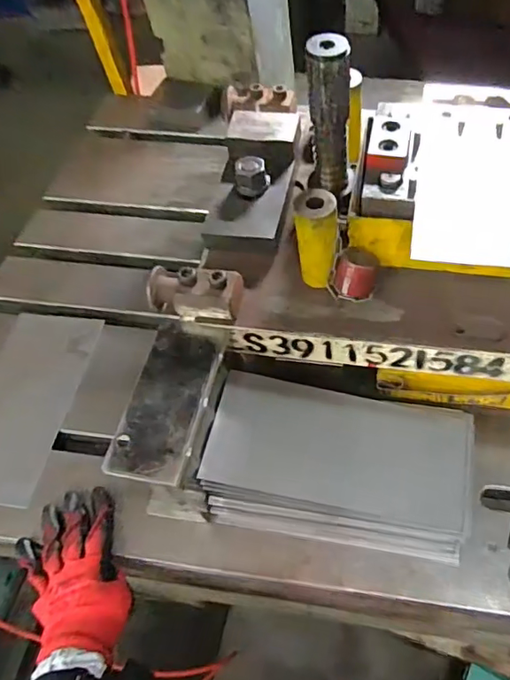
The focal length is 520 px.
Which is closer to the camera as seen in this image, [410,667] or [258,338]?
[258,338]

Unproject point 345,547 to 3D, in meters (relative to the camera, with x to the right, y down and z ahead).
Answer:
(0.098, 0.221, 0.518)

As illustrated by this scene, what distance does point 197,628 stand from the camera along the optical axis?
134.2 centimetres

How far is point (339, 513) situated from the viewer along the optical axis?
523 mm

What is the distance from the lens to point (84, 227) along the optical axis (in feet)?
2.73

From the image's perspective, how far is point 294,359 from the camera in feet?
1.81

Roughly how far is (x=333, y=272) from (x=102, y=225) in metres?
0.44

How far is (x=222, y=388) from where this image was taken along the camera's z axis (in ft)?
1.76

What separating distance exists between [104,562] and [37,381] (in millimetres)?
258

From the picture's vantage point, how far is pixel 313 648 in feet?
3.92

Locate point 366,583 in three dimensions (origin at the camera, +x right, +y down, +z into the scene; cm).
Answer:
(11.6, 25.1, 49.6)

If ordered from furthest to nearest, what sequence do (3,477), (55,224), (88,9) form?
(88,9)
(55,224)
(3,477)

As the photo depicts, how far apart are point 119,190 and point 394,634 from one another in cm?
112.7

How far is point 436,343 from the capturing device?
1.564 feet

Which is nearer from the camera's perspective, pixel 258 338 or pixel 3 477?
pixel 258 338

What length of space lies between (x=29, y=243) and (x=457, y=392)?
2.149 feet

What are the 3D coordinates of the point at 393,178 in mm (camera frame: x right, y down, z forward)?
(138, -153, 496)

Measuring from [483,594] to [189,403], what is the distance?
345 millimetres

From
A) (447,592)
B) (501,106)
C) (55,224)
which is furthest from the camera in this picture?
(55,224)

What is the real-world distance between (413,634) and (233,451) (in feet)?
3.13

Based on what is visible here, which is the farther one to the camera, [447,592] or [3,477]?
[3,477]

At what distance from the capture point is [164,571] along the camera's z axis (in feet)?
1.89

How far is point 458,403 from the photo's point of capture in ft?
1.79
